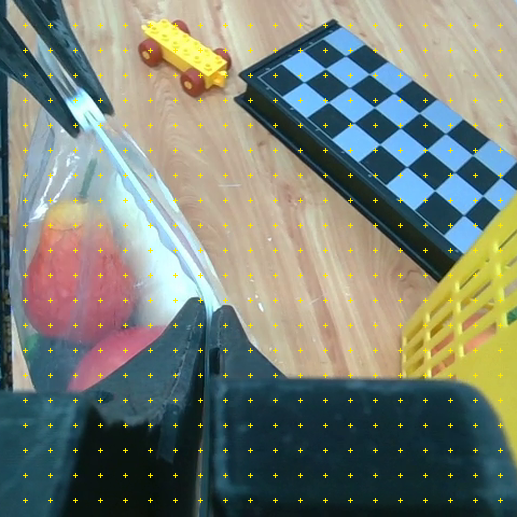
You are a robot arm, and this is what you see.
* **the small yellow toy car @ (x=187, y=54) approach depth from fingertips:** 0.411 m
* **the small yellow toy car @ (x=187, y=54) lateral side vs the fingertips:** Left
